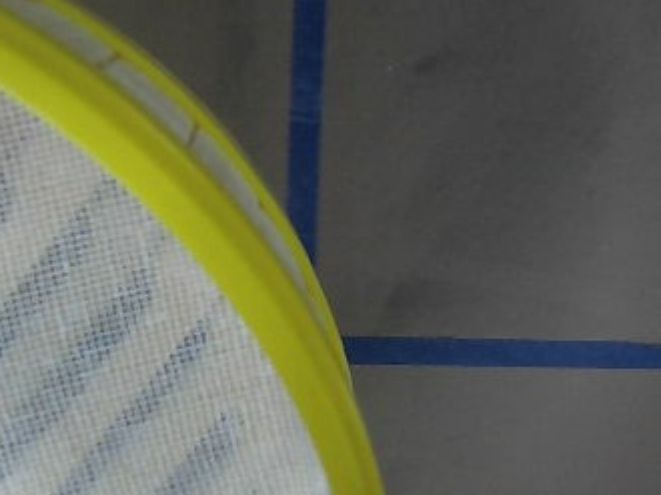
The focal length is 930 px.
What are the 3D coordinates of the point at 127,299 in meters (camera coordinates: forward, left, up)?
(0.154, 0.034, -0.009)

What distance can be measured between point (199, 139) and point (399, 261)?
0.180 metres

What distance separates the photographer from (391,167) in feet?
0.974

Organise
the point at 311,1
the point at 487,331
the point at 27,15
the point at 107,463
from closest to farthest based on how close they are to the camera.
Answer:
the point at 27,15 → the point at 107,463 → the point at 311,1 → the point at 487,331

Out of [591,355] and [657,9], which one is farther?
[591,355]

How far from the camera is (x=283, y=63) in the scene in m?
0.284

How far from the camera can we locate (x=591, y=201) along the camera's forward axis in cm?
30.7

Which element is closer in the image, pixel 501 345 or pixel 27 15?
pixel 27 15

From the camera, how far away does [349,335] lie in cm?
31.0

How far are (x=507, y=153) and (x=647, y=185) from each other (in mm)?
49

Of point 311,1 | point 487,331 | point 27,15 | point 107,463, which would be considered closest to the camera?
point 27,15

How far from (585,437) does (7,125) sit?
0.816ft

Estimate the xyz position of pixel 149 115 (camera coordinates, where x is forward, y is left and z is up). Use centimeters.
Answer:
(11.8, 2.3, 1.7)

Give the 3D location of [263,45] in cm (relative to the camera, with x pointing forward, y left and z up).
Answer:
(28.2, 2.1, 6.2)

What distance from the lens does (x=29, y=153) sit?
14.6cm

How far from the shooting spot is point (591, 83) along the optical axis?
296mm

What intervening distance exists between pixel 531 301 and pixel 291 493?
169 millimetres

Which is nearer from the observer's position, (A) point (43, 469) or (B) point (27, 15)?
(B) point (27, 15)

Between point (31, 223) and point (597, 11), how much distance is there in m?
0.205

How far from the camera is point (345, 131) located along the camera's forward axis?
29.2cm

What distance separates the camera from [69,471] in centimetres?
16.3

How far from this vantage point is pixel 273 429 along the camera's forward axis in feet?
0.528
